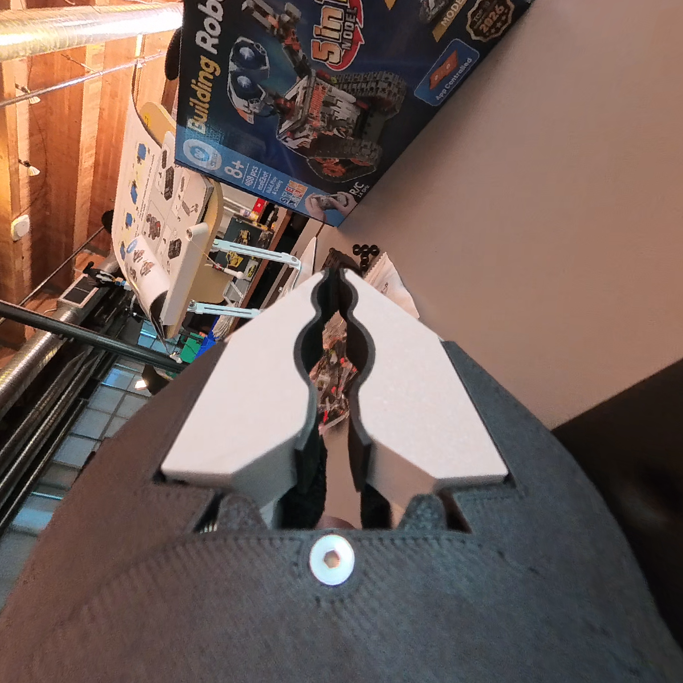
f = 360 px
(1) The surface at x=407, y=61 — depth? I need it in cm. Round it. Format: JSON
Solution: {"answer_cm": 27}
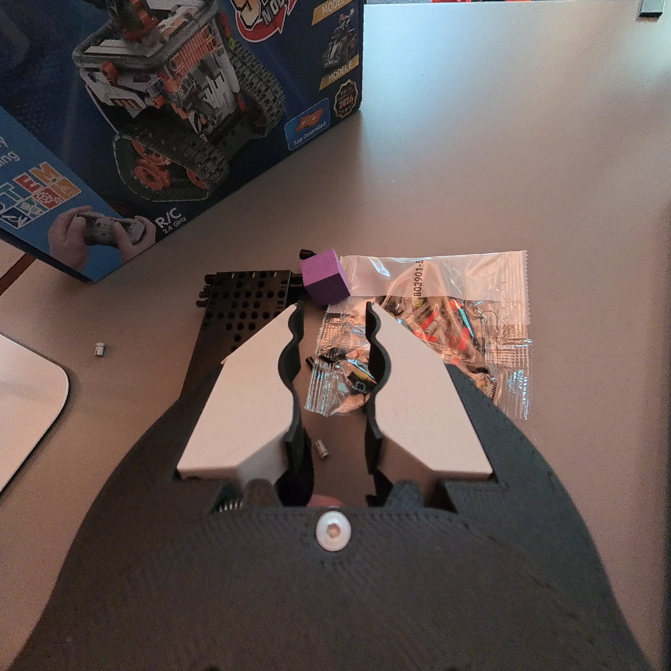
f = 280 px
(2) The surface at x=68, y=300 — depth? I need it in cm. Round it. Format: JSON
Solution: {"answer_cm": 25}
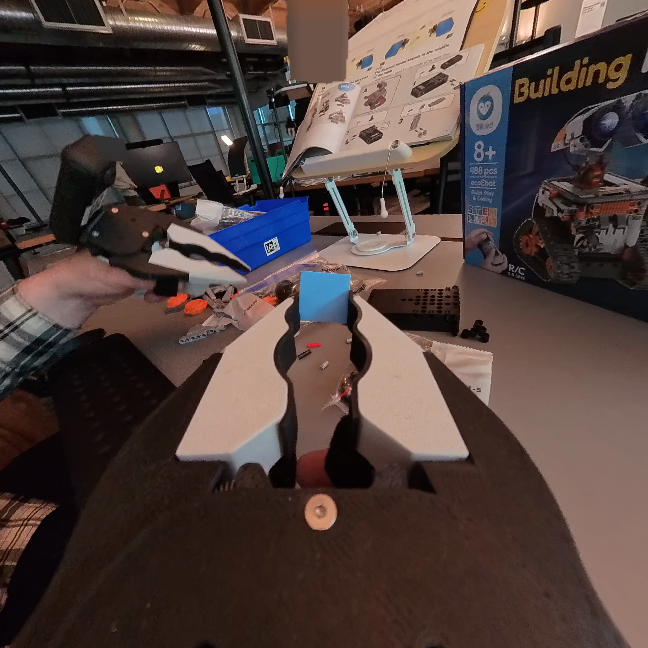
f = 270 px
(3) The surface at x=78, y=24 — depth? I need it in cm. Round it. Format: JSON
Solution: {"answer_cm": 309}
